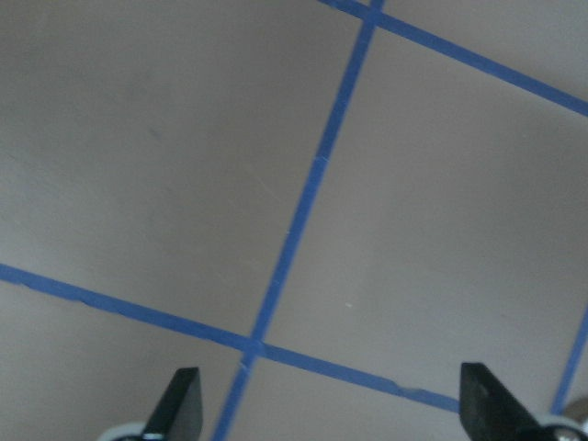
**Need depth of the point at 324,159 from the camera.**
289 mm

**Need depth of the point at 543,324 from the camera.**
320 mm

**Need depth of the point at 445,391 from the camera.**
314 mm

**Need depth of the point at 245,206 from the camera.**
285 mm

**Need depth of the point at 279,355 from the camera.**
295 mm

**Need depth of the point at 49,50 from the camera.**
262 mm

